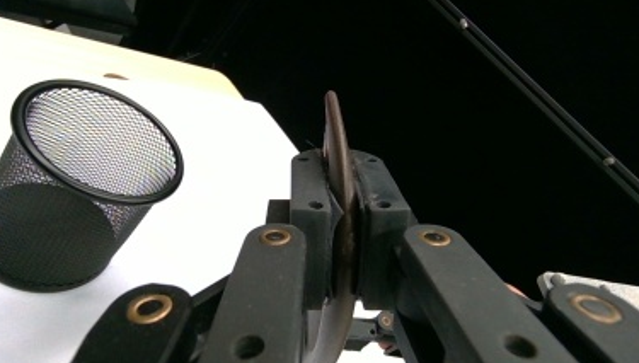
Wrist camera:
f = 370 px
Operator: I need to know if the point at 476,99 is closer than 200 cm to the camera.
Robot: Yes.
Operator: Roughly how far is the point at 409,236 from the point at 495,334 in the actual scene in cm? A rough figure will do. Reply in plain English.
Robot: Roughly 3 cm in a straight line.
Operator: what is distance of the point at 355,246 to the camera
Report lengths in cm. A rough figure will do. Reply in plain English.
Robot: Around 9 cm.
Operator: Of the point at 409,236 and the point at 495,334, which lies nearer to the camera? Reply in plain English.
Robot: Closer: the point at 495,334
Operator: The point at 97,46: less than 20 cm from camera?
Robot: No.
